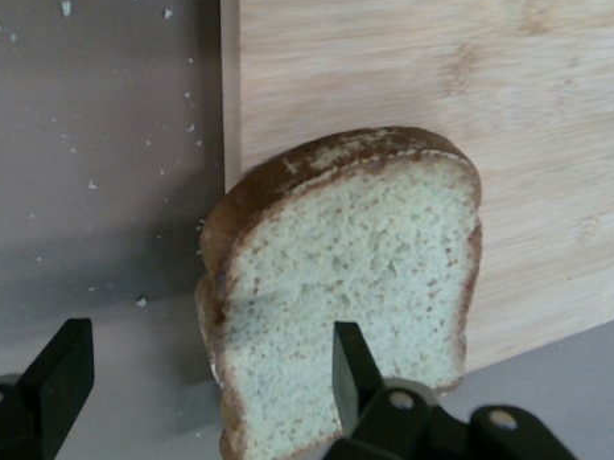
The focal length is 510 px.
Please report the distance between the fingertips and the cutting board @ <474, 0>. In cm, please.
about 13.8 cm
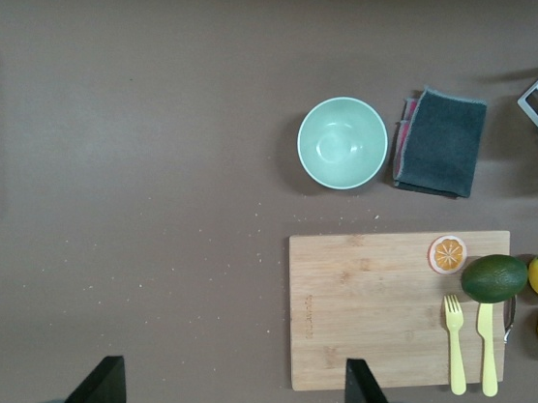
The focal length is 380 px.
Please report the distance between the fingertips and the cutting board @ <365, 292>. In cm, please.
about 42.3 cm
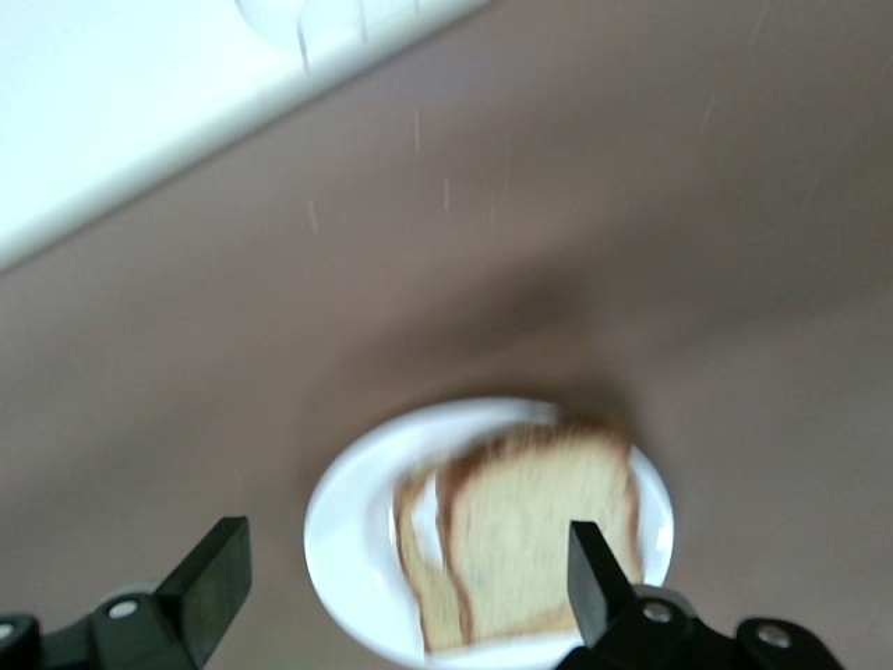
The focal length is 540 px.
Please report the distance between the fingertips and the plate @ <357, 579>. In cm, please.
about 23.6 cm
